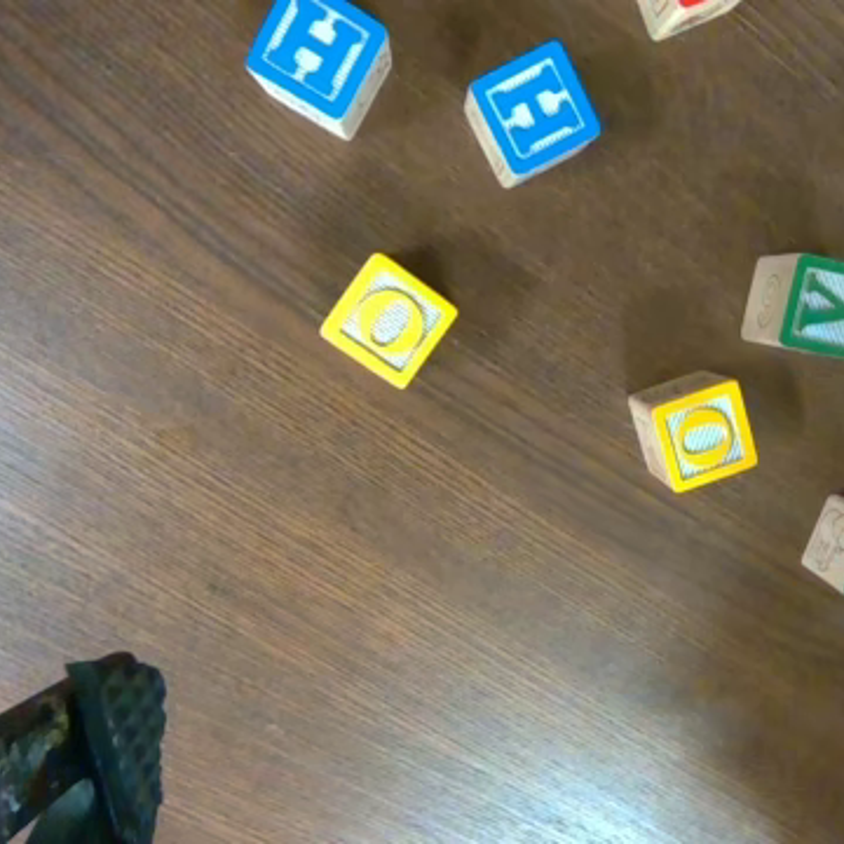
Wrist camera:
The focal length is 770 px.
[INFO] the wooden letter block at pixel (390, 317) depth along approach from fingertips: 14.7 cm
[INFO] the wooden letter block at pixel (390, 317) sideways distance from gripper: left: 4.2 cm
